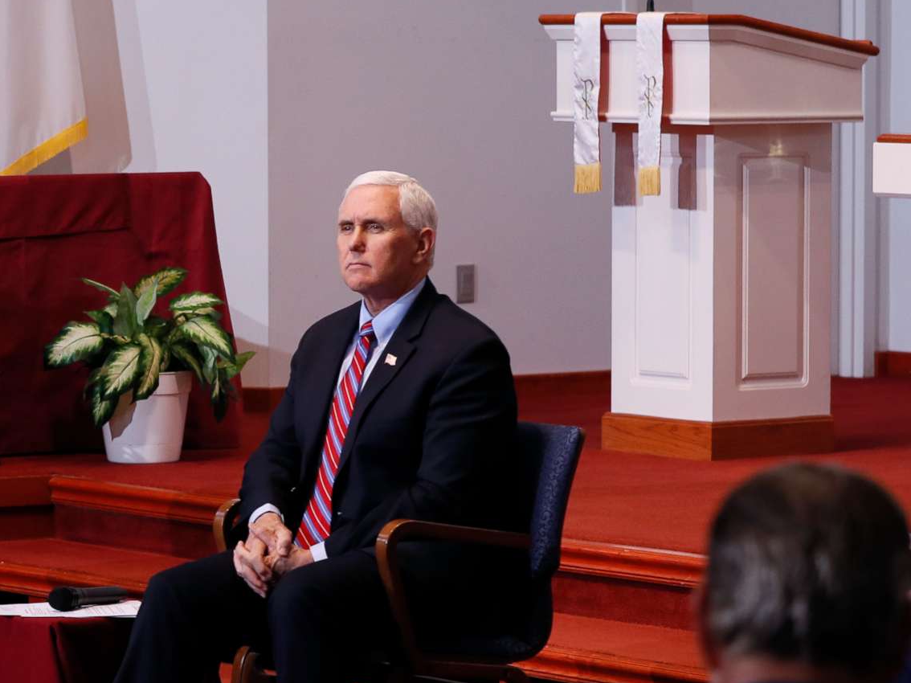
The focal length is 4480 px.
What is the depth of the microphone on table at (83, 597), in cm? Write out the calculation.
Opposite edges: (47, 597), (129, 596)
True size ≈ 15.8 cm
Apparent size = √((129 − 47)² + (597 − 596)²) = 82 px
Distance from the camera = focal length × true size ÷ apparent size = 4480 × 15.8 ÷ 82 = 863.2 cm
